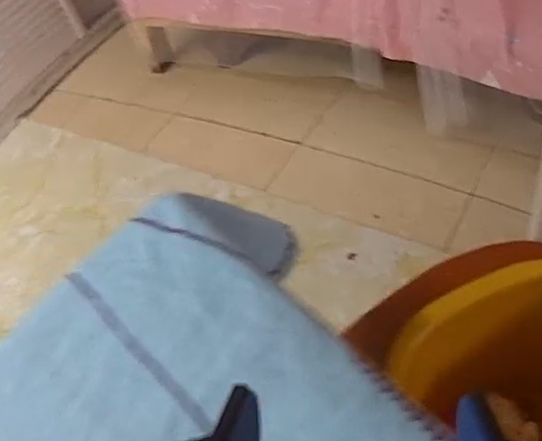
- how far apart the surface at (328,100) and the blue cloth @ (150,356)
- roughly 1.369 m
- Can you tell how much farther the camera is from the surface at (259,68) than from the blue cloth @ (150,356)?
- roughly 1.433 m
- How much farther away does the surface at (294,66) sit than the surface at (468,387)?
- roughly 1.142 m
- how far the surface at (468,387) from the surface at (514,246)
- roughly 0.255 m
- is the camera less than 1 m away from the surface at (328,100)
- no
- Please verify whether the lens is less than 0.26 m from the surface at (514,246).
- no
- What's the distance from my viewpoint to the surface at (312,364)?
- roughly 0.238 m
